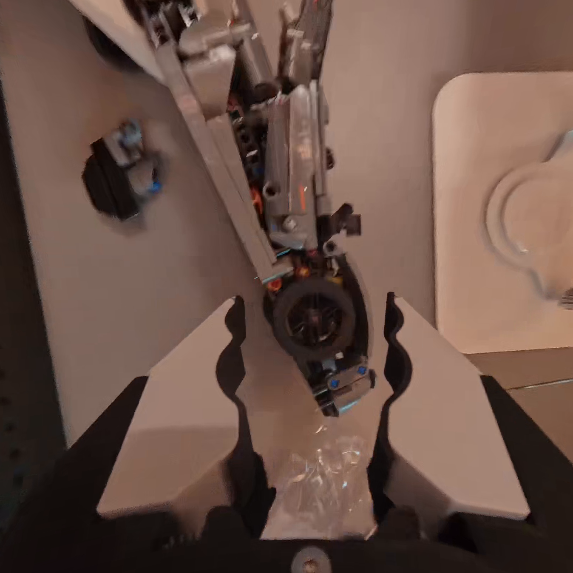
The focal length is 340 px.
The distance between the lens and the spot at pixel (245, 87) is 0.171 metres.
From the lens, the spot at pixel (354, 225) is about 0.183 metres away.
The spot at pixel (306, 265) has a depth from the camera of 0.179 metres.
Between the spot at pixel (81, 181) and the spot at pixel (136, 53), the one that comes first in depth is the spot at pixel (136, 53).
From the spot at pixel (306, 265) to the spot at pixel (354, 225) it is 0.033 metres.
